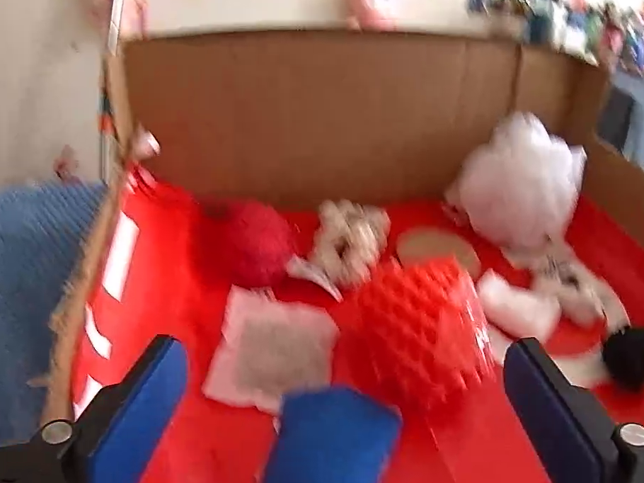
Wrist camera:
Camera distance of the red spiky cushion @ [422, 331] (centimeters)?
17.7 cm or so.
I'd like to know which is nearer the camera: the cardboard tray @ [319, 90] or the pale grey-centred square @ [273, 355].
Pretty sure it's the pale grey-centred square.
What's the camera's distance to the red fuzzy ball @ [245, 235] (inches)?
10.0 in or so.
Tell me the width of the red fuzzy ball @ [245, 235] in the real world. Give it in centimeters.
Maybe 4.5 cm.
